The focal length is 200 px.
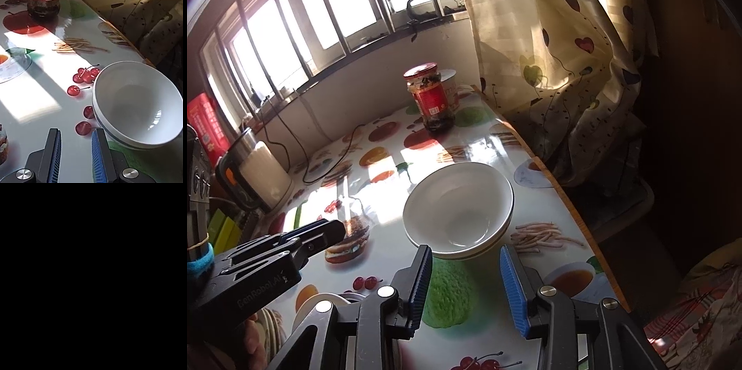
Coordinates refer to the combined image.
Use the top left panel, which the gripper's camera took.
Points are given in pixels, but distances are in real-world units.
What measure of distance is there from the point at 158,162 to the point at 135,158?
0.032 metres

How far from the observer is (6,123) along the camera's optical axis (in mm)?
225

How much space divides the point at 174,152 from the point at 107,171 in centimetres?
20.6

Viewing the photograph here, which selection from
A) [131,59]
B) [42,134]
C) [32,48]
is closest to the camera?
[42,134]

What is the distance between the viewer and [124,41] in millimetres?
378

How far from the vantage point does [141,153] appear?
0.244m

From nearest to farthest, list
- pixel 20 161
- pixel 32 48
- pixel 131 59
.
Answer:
1. pixel 20 161
2. pixel 32 48
3. pixel 131 59

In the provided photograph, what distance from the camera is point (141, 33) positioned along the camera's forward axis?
0.540m

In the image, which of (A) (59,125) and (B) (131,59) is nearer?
(A) (59,125)

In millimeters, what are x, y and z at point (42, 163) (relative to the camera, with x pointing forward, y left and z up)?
(88, 22, -34)

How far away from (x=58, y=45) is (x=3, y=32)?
0.341 feet

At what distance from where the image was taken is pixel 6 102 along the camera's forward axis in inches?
9.58

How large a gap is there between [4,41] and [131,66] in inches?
8.31

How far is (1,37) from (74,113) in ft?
0.610

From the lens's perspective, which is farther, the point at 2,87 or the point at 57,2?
the point at 57,2

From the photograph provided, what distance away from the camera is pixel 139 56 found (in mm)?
359

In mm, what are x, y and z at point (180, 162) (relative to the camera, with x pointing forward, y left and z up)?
(245, -122, -97)

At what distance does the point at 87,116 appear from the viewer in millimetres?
260

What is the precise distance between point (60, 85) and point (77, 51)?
3.14 inches

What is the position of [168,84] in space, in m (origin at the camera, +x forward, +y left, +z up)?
(0.245, -0.099, 0.009)

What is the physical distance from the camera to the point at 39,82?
0.902 ft

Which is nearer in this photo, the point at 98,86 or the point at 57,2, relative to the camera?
the point at 98,86

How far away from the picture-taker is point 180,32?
1.733ft
